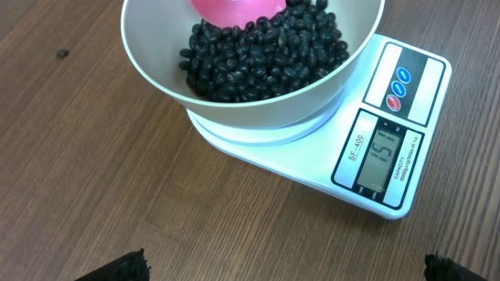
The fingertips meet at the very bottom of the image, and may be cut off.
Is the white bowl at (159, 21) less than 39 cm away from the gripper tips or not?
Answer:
yes
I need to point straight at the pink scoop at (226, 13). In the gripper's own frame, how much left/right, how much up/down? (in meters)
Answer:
0.053 m left / 0.078 m up
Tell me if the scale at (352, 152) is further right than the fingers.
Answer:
yes
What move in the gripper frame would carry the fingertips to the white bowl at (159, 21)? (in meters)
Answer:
0.099 m left / 0.072 m up / 0.172 m forward
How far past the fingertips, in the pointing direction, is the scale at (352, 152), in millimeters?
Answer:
141 mm
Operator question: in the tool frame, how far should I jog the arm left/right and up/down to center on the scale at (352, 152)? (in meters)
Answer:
0.046 m right / 0.020 m down
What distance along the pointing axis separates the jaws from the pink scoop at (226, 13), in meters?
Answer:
0.194 m
